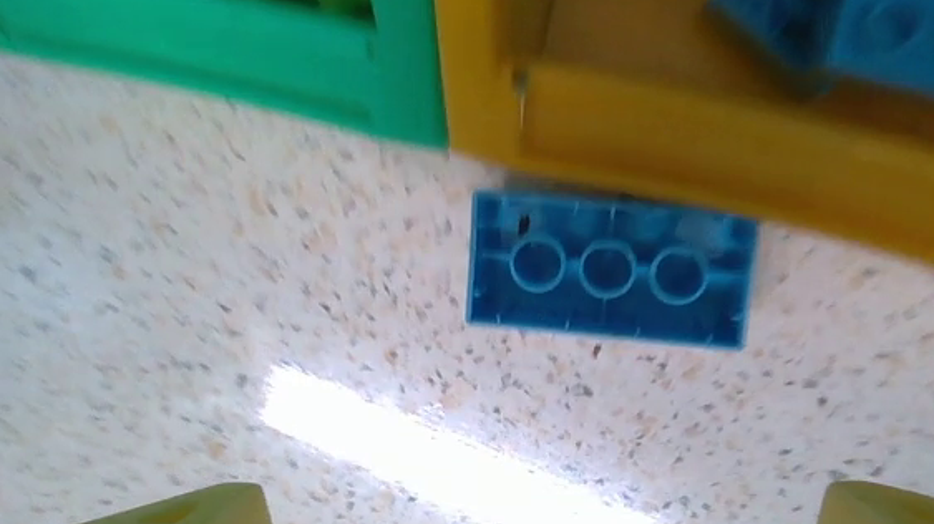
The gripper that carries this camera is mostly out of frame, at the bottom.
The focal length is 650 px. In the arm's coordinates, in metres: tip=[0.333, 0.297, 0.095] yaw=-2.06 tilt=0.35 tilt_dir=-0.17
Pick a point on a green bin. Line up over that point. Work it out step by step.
Green bin: at (199, 27)
Spot straight below the gripper: (577, 363)
Error right in the picture ~ -0.075 m
Error up in the picture ~ 0.080 m
Picture right, in the arm's axes = (cos(yaw), sin(yaw)) = (cos(-2.06), sin(-2.06)) = (-0.470, -0.883)
Picture up, in the arm's axes = (-sin(yaw), cos(yaw)) = (0.883, -0.470)
Move = error right * picture right + error up * picture up = -0.075 * (-0.470, -0.883) + 0.080 * (0.883, -0.470) = (0.106, 0.029) m
Target = tip + move = (0.333, 0.297) + (0.106, 0.029) = (0.439, 0.326) m
Length of the move = sqrt(0.106**2 + 0.029**2) = 0.110 m
Lined up to begin with (within 0.02 m)? 0.110 >= 0.02, so no
